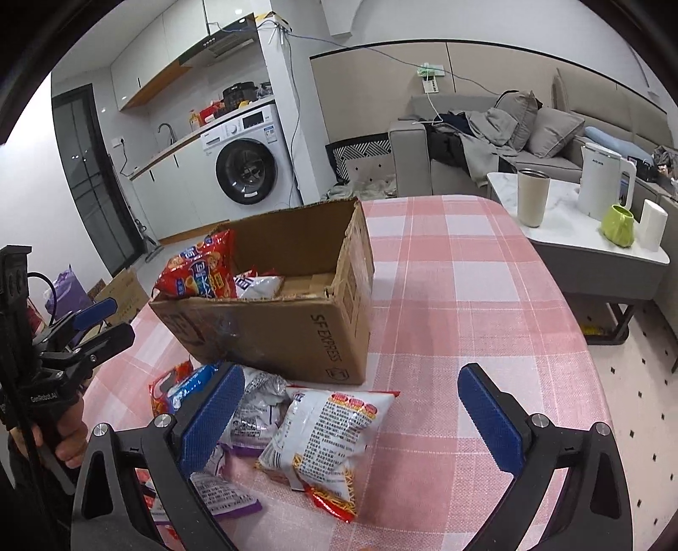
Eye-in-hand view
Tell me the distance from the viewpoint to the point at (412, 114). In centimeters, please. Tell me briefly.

The point at (412, 114) lies at roughly 215.6 centimeters from the camera.

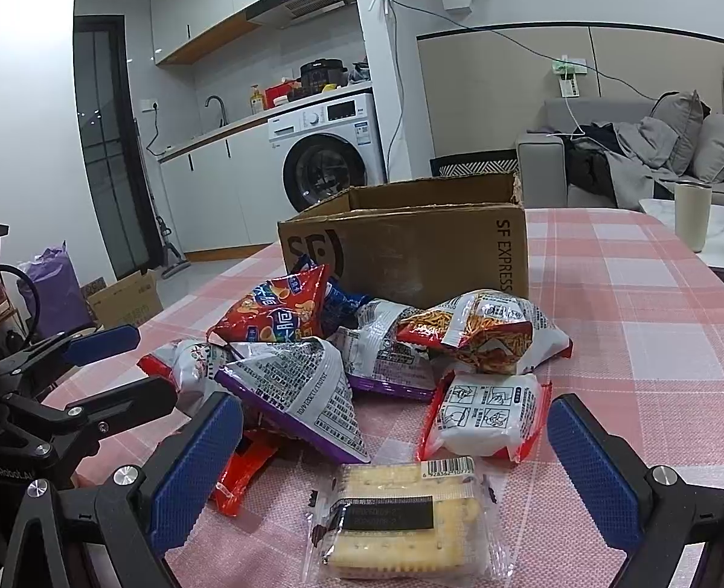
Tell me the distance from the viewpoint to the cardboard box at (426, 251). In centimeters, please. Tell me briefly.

The cardboard box at (426, 251) lies at roughly 26.6 centimeters from the camera.

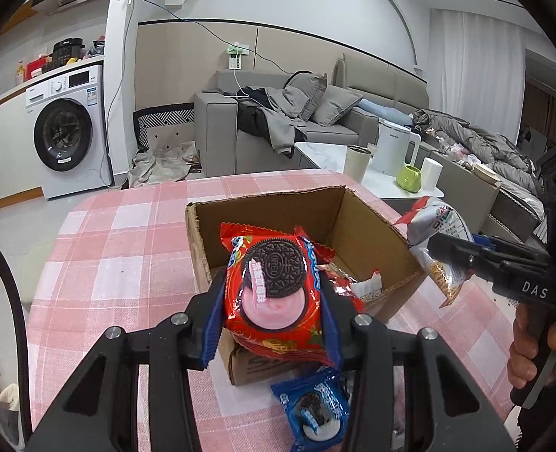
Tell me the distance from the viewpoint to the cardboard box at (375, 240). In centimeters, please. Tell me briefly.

The cardboard box at (375, 240) lies at roughly 31.2 centimeters from the camera.

